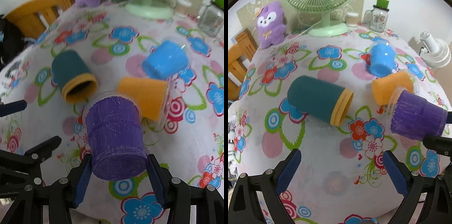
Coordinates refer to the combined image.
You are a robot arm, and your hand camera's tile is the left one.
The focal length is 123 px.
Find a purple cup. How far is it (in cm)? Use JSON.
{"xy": [115, 140], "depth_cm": 9.9}
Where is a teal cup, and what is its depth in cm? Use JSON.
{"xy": [73, 75], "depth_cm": 18.2}
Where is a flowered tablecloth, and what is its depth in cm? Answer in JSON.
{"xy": [210, 140], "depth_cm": 20.2}
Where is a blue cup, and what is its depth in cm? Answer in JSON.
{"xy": [166, 61], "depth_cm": 18.1}
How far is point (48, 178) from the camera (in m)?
0.210
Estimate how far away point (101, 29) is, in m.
0.275
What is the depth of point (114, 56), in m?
0.250
